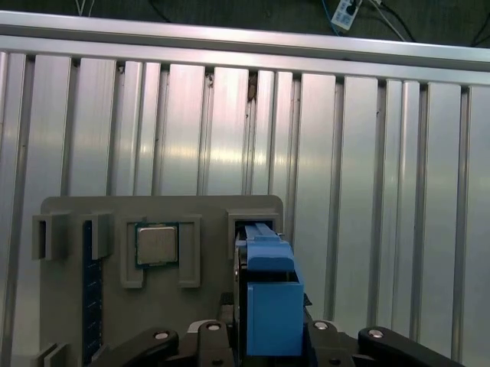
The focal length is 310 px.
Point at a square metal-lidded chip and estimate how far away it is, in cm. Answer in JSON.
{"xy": [157, 238], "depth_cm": 25.0}
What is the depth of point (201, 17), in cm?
111.7
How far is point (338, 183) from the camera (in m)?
0.28
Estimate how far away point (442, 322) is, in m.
0.27
